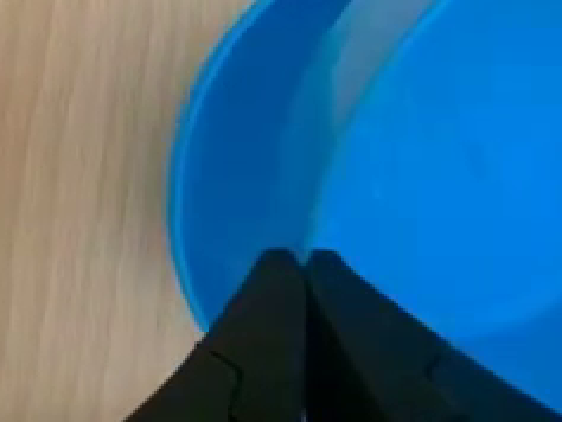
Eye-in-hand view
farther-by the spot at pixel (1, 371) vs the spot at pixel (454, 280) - 3.7 cm
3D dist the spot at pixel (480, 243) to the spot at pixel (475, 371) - 9.8 cm
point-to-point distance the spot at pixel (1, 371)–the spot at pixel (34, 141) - 6.2 cm
